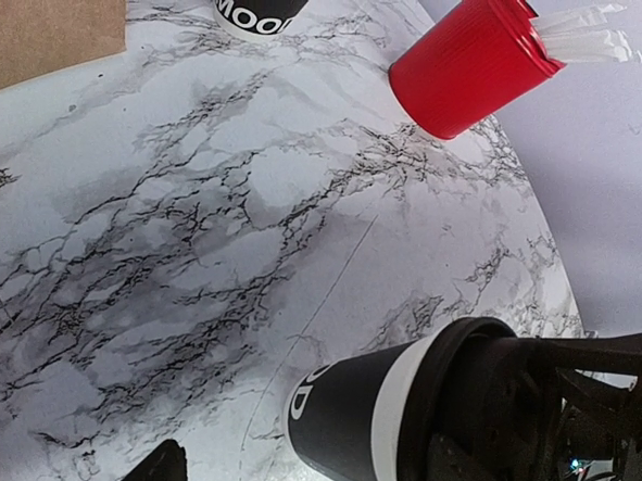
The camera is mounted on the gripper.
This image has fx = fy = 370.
Slicing the image top to bottom at a point between the cup at 252,21 and the red cylinder at 481,57, would the red cylinder at 481,57 be in the right or left half? Answer in JSON. -> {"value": "right"}
If the image were rotated 180 degrees, which side of the red cylinder at 481,57 would the cup at 252,21 be on, left or right? Answer in JSON. -> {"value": "right"}
